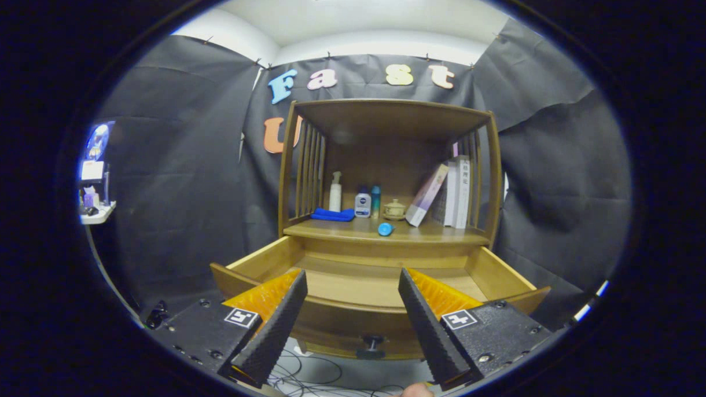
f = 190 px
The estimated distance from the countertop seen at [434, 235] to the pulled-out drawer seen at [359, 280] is 9.1 inches.
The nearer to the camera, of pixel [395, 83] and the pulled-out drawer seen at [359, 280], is the pulled-out drawer seen at [359, 280].
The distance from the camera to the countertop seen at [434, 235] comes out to 17.6 inches.
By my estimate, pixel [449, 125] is 19.5 inches from the camera.
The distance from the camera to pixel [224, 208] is 39.1 inches.
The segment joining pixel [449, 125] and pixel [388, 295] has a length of 22.9 inches.
